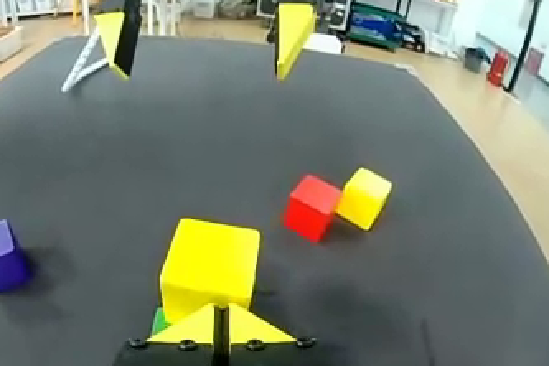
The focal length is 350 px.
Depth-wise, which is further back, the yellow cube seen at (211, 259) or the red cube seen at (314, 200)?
The red cube

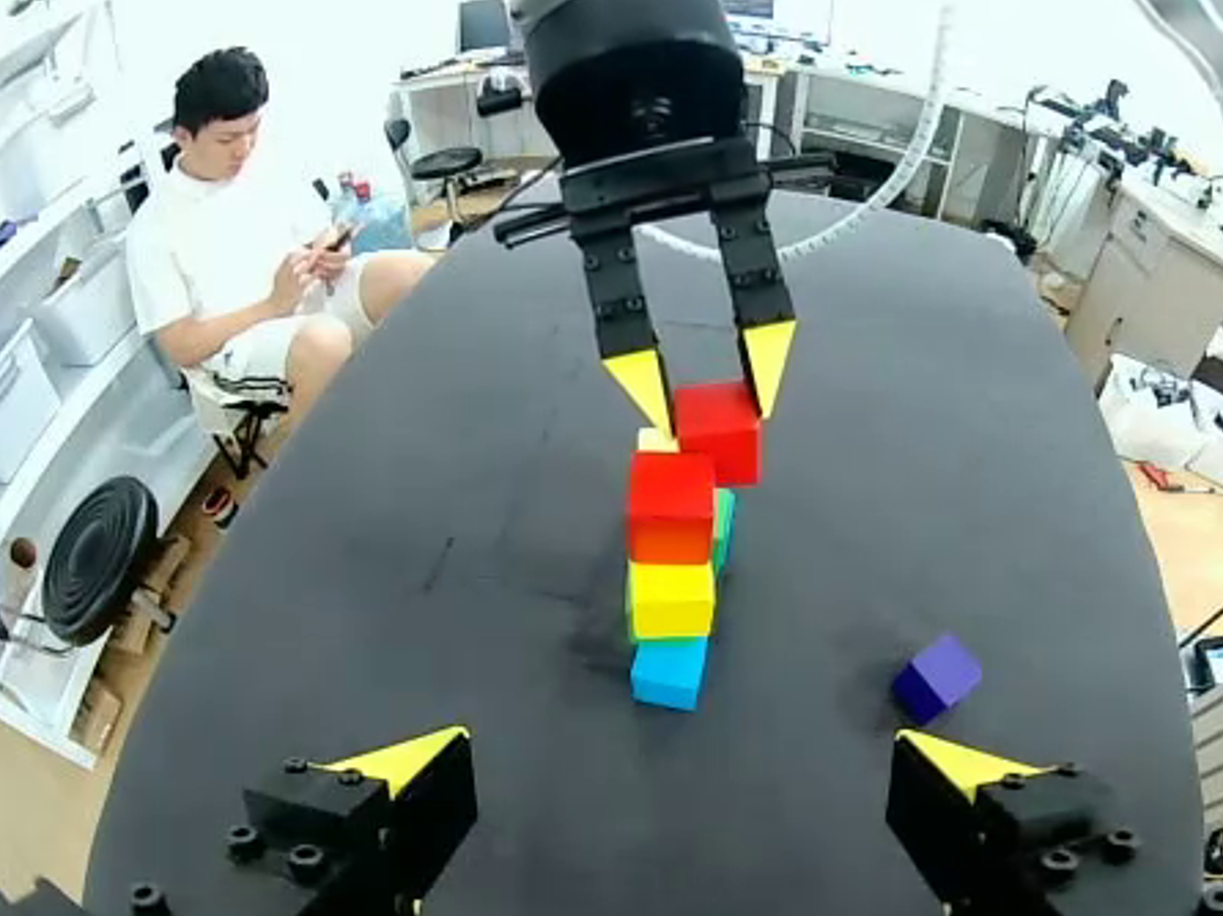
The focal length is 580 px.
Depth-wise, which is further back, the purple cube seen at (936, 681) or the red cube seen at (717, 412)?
The purple cube

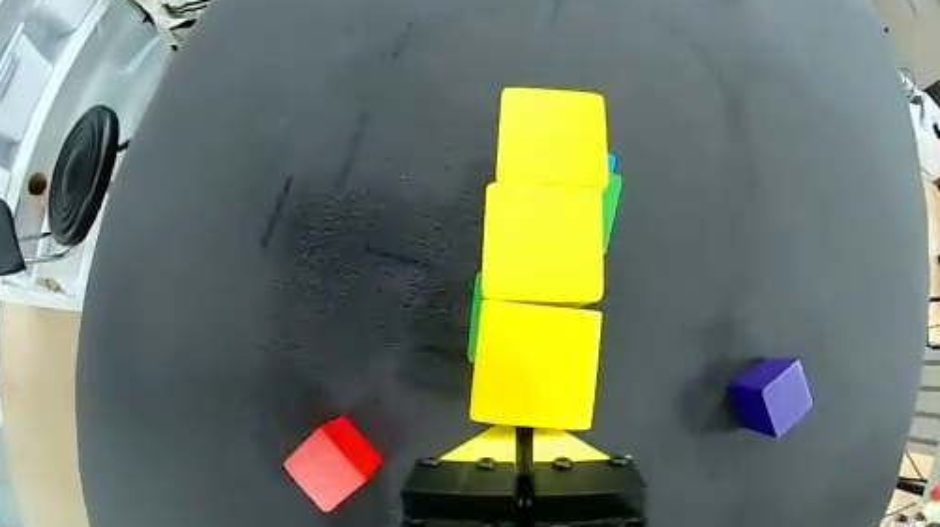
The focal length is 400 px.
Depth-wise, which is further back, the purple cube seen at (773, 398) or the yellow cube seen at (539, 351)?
The purple cube

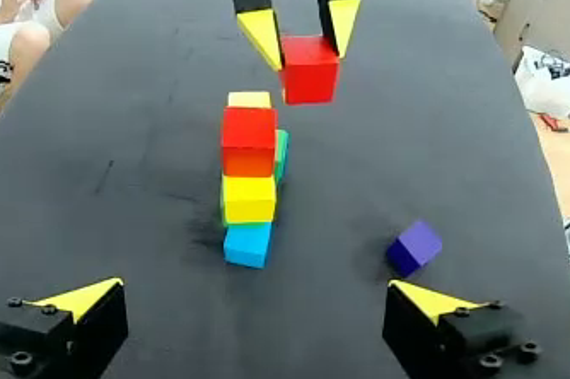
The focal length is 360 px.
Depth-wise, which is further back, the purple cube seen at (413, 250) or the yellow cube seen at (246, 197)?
The purple cube

